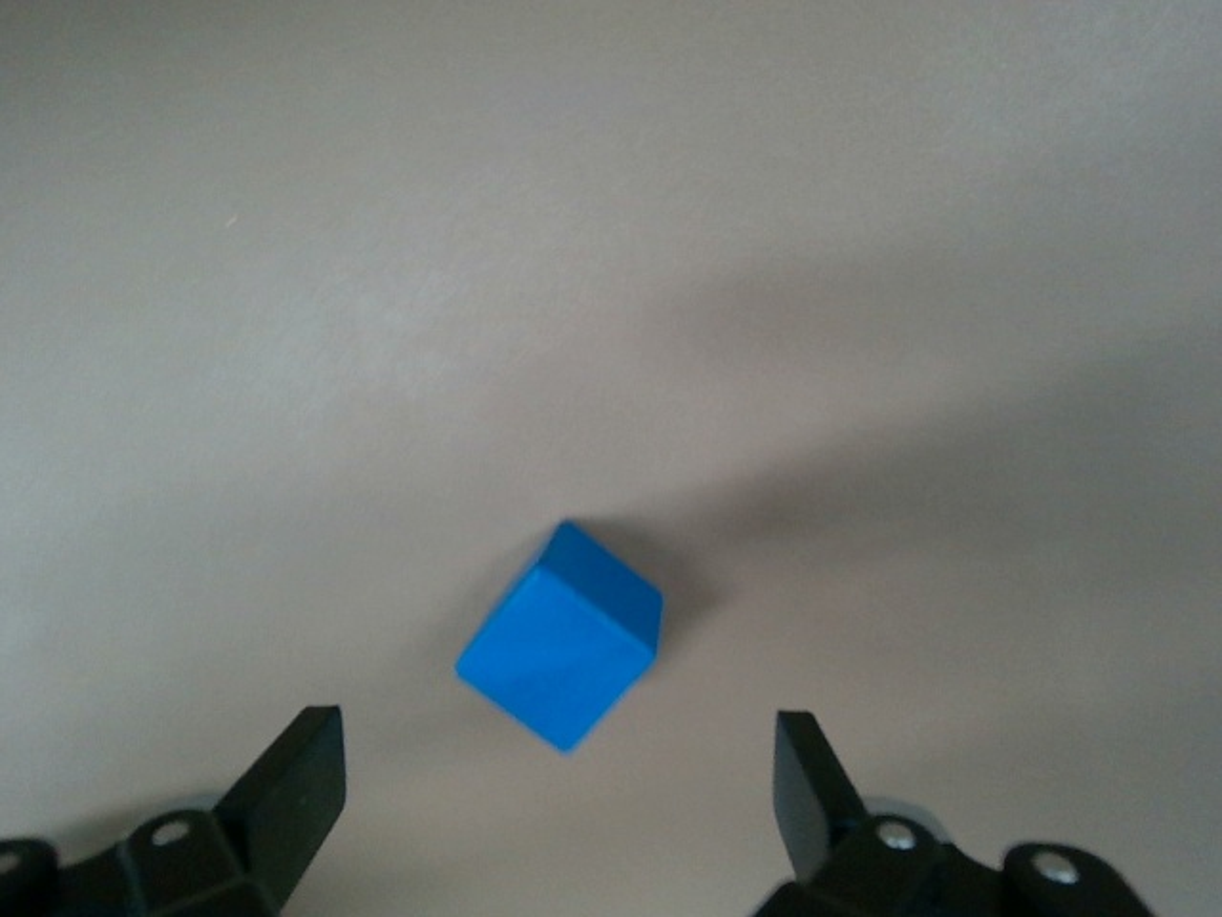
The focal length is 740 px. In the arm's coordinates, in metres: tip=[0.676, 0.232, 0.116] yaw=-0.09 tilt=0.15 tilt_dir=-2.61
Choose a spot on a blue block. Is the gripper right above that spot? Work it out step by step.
Blue block: at (569, 635)
Where the gripper would land: (608, 599)
Gap right in the image ~ -0.012 m
Gap up in the image ~ -0.009 m
Image right, in the arm's axes = (cos(yaw), sin(yaw)) = (cos(-0.09), sin(-0.09)) = (0.996, -0.090)
Image up, in the arm's axes = (-sin(yaw), cos(yaw)) = (0.090, 0.996)
Move = gap right * image right + gap up * image up = -0.012 * (0.996, -0.090) + (-0.009) * (0.090, 0.996) = (-0.013, -0.008) m
New position = tip + move = (0.676, 0.232) + (-0.013, -0.008) = (0.663, 0.224) m
Distance to move = sqrt((-0.013)**2 + (-0.008)**2) = 0.015 m
Lined up (within 0.02 m)? 0.015 < 0.02, so yes
